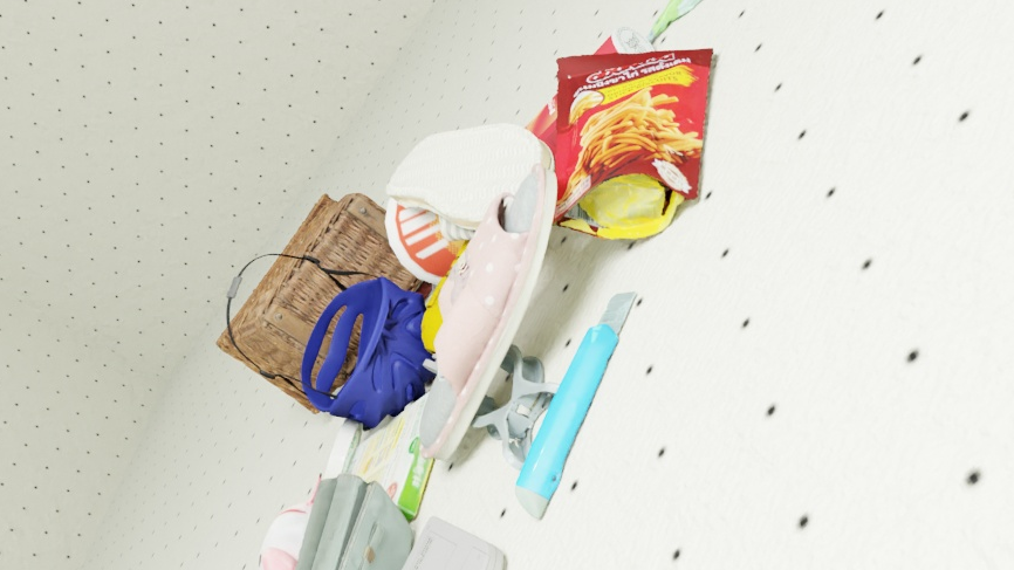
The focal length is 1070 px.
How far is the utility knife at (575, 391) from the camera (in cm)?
77.2
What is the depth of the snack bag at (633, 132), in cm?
87.9
